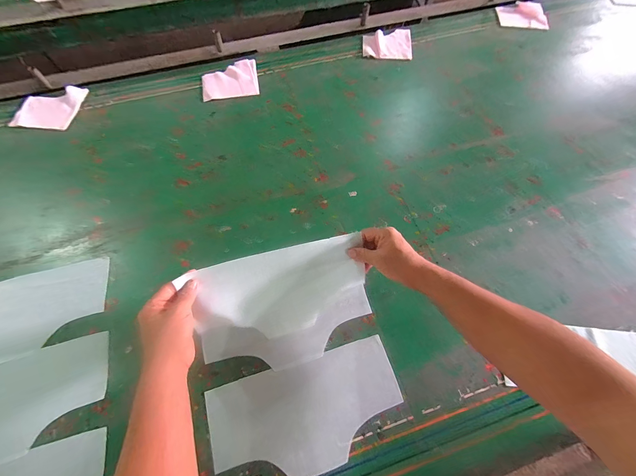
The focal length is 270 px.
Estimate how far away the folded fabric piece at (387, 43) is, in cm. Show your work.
Opposite edges: (362, 44), (411, 44)
Real size ≈ 16.7 cm
Size in the image = 411 − 362 = 49 px
Distance from the camera = focal length × real size / size in the image = 270 × 16.7 / 49 = 92.0 cm
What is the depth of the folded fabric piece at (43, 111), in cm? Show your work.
Opposite edges: (7, 125), (88, 90)
Real size ≈ 25.3 cm
Size in the image = √((88 − 7)² + (125 − 90)²) = 88 px
Distance from the camera = focal length × real size / size in the image = 270 × 25.3 / 88 = 77.6 cm
